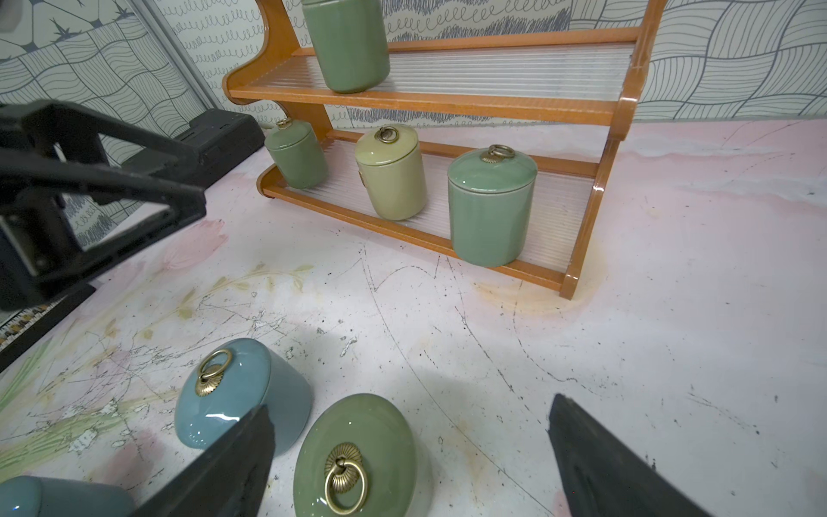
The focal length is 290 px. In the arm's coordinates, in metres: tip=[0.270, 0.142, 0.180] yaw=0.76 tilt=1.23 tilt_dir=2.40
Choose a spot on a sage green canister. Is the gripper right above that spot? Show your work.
Sage green canister: pixel (363, 464)
Where the gripper would land: (454, 492)
Error right in the picture ≈ -0.043 m
Error up in the picture ≈ 0.002 m
Picture right, in the arm's axes = (cos(yaw), sin(yaw)) = (cos(0.76), sin(0.76)) = (0.725, 0.689)
Picture up, in the arm's axes = (-sin(yaw), cos(yaw)) = (-0.689, 0.725)
Move = error right × picture right + error up × picture up = -0.043 × (0.725, 0.689) + 0.002 × (-0.689, 0.725) = (-0.033, -0.028) m
Target = tip + move = (0.270, 0.142) + (-0.033, -0.028) = (0.237, 0.114) m
Distance to move = √((-0.033)² + (-0.028)²) = 0.043 m
Lined up (within 0.02 m)? 0.043 ≥ 0.02, so no
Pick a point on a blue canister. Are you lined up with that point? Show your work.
Blue canister: pixel (242, 378)
Where the gripper would land: (454, 492)
Error right in the picture ≈ -0.142 m
Error up in the picture ≈ 0.055 m
Picture right, in the arm's axes = (cos(yaw), sin(yaw)) = (cos(0.76), sin(0.76)) = (0.725, 0.689)
Picture up, in the arm's axes = (-sin(yaw), cos(yaw)) = (-0.689, 0.725)
Move = error right × picture right + error up × picture up = -0.142 × (0.725, 0.689) + 0.055 × (-0.689, 0.725) = (-0.141, -0.058) m
Target = tip + move = (0.270, 0.142) + (-0.141, -0.058) = (0.129, 0.084) m
Distance to move = √((-0.141)² + (-0.058)²) = 0.152 m
Lined up (within 0.02 m)? 0.152 ≥ 0.02, so no
